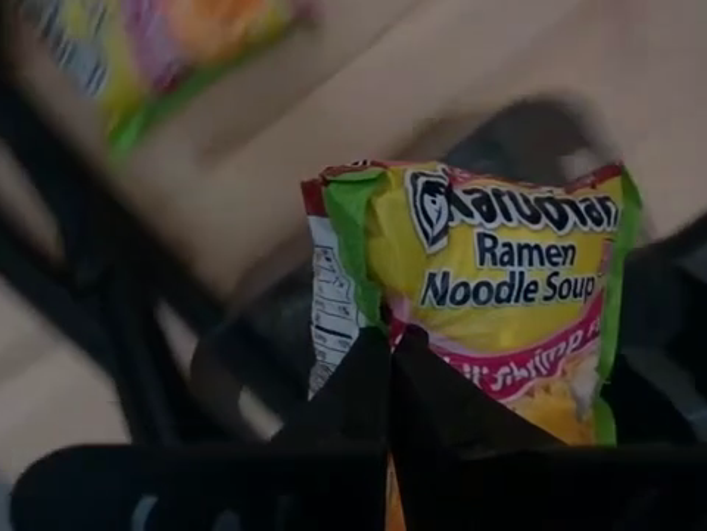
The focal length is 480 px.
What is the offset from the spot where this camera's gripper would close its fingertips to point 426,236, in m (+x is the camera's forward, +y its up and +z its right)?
(-0.001, 0.027, 0.008)

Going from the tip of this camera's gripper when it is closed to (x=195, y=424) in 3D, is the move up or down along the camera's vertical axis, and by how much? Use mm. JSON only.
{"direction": "down", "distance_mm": 40}

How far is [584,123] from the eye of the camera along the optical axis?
0.929ft

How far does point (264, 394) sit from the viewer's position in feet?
0.90

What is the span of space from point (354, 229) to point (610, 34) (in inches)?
9.69

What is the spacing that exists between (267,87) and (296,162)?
4.2 cm

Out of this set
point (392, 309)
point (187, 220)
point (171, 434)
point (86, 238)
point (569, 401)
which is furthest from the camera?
point (187, 220)

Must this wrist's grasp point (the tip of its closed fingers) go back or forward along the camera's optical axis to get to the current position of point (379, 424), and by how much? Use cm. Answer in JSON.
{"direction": "back", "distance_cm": 4.6}

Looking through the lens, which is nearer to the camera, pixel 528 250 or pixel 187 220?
pixel 528 250

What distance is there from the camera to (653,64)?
27.6 centimetres

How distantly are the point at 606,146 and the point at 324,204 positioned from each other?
0.25 m

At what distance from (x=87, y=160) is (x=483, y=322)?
22.9 centimetres

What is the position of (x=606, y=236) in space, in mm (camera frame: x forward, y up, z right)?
(134, 8, 71)

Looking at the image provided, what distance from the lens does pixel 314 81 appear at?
0.828ft

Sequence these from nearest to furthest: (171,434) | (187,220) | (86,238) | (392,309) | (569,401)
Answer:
(392,309), (569,401), (171,434), (86,238), (187,220)

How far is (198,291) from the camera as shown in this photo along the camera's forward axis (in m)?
0.28

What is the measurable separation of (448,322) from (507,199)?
0.04m

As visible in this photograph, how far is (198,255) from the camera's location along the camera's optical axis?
0.915ft

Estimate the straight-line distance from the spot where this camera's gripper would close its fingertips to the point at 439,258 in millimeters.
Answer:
25

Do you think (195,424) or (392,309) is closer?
(392,309)

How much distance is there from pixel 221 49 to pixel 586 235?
18.2 cm

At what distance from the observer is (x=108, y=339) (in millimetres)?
191

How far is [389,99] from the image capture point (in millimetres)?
262

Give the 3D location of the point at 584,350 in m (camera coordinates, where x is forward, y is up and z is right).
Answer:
(0.135, -0.024, 0.065)

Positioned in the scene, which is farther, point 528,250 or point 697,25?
point 697,25

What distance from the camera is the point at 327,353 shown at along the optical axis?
12.2 cm

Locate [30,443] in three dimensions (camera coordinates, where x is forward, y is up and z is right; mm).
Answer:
(306, -117, -213)
